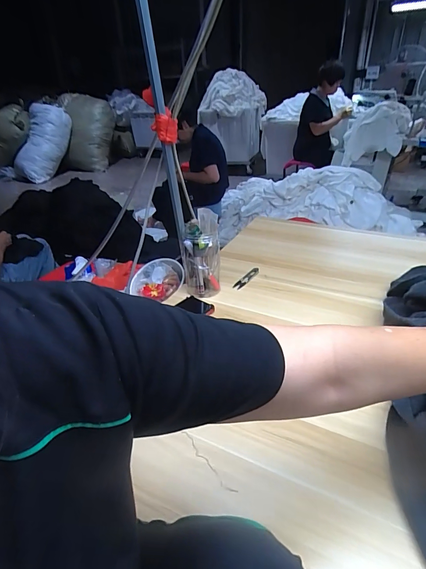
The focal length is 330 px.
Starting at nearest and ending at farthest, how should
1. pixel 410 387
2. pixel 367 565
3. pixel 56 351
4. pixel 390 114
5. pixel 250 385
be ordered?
pixel 56 351, pixel 250 385, pixel 410 387, pixel 367 565, pixel 390 114

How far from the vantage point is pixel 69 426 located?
0.19m

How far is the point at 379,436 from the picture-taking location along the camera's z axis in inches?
17.96

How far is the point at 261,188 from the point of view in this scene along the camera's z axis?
8.057ft

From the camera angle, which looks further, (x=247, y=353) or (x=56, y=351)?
(x=247, y=353)

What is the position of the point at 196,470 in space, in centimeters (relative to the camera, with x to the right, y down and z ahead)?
(-2.1, 24.2, 42.9)

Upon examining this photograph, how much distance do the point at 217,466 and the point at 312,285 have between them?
49.2 cm

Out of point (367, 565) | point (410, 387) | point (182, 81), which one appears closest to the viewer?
point (410, 387)

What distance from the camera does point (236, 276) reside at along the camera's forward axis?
837 mm

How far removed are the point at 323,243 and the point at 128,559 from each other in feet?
2.96

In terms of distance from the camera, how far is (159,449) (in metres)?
0.45

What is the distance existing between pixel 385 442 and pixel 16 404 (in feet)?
1.51

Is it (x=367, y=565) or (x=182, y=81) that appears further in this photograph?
(x=182, y=81)

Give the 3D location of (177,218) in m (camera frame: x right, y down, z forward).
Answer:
(-0.079, -0.148, 0.740)

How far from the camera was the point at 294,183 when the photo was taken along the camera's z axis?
2.31 m

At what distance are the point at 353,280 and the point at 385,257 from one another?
15.9cm

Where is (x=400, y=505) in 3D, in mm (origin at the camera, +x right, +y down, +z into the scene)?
(218, 257, 384)

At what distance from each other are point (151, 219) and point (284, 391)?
275.3 cm

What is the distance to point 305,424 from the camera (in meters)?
0.48

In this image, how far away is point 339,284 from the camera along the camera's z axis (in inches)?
31.05

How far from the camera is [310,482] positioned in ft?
1.35

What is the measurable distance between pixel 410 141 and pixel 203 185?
147.4 centimetres
